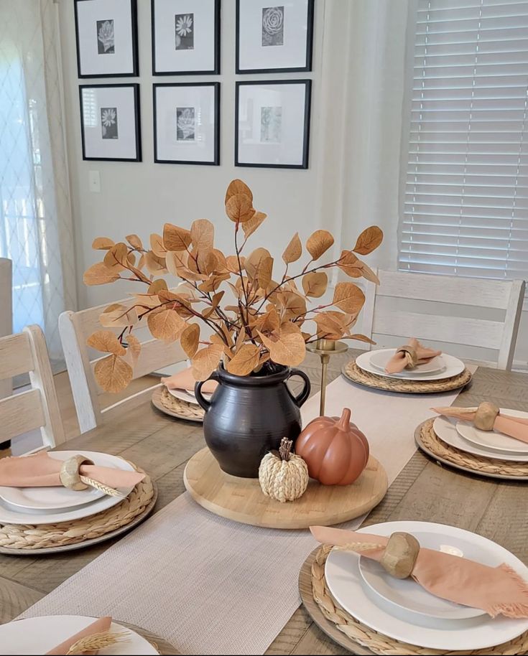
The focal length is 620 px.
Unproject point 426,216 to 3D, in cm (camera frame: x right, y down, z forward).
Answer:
(73, -50, 276)

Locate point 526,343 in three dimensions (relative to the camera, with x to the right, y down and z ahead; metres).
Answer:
(1.13, 0.07, 2.64)

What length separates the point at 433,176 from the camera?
271 cm

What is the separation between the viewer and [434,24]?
8.37 feet

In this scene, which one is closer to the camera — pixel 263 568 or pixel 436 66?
pixel 263 568

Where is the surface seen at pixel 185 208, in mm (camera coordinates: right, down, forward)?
(-417, -637, 3287)

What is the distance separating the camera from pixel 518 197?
2.56 meters

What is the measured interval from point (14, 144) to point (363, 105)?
200 centimetres

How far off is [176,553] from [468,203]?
7.44ft

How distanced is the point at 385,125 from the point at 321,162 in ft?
1.02

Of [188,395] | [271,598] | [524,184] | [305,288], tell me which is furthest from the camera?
[524,184]

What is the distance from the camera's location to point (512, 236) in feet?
8.55

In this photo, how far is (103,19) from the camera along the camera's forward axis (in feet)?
10.7

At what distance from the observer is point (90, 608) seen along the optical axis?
712mm

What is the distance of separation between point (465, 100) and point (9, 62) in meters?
2.43

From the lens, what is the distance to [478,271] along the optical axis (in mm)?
2699

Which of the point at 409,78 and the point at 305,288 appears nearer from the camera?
the point at 305,288

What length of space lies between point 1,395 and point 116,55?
1883mm

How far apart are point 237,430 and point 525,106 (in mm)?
2148

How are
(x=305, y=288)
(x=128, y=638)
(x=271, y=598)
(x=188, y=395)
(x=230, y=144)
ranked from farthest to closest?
(x=230, y=144)
(x=188, y=395)
(x=305, y=288)
(x=271, y=598)
(x=128, y=638)

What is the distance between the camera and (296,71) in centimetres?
281

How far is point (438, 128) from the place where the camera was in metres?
2.66

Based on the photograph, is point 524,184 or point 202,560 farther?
point 524,184
